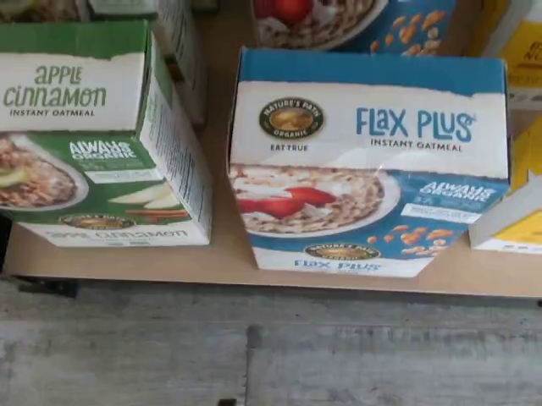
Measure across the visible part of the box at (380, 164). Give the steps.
Physical size ~ 12.1 cm
Opposite edges: (230, 159), (507, 170)
Size in the image = sqrt((507 - 230)**2 + (170 - 159)**2) = 277 px
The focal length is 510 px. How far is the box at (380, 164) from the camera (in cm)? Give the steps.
Depth = focal length * physical size / size in the image = 510 * 12.1 / 277 = 22.3 cm
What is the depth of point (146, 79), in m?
0.244
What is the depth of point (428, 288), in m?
0.415
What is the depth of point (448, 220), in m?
0.268
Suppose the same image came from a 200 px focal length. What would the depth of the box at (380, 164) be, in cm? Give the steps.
Depth = focal length * physical size / size in the image = 200 * 12.1 / 277 = 8.7 cm
